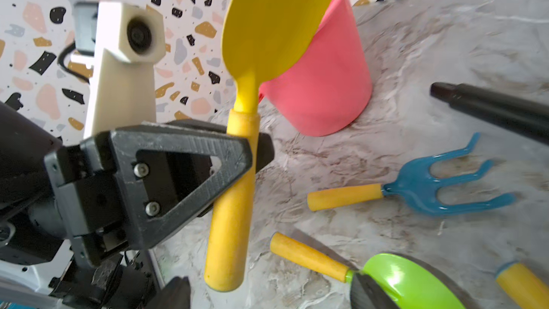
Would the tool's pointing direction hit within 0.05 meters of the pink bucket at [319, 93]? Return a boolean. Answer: false
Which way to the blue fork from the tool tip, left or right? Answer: right
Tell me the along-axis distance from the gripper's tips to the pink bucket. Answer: ~0.298 meters
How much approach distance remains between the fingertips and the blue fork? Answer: ~0.186 meters
